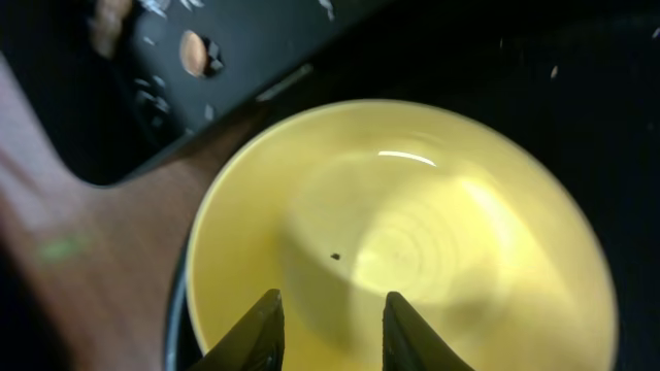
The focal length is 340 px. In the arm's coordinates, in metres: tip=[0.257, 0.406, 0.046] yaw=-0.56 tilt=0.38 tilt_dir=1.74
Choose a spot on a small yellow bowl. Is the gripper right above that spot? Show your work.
Small yellow bowl: at (378, 199)
Spot straight below the gripper: (352, 258)
Gap right in the picture: about 0.010 m
Gap up in the picture: about 0.025 m
Picture right, in the arm's axes = (cos(yaw), sin(yaw)) = (cos(-0.56), sin(-0.56)) = (0.847, -0.531)
Picture up, in the arm's axes = (-sin(yaw), cos(yaw)) = (0.531, 0.847)
Move = gap right * picture right + gap up * picture up = 0.010 * (0.847, -0.531) + 0.025 * (0.531, 0.847) = (0.022, 0.016) m
Target = tip + move = (0.257, 0.406) + (0.022, 0.016) = (0.279, 0.422) m
Length of the move = sqrt(0.022^2 + 0.016^2) = 0.027 m
Lined up (within 0.02 m)? 0.027 >= 0.02, so no
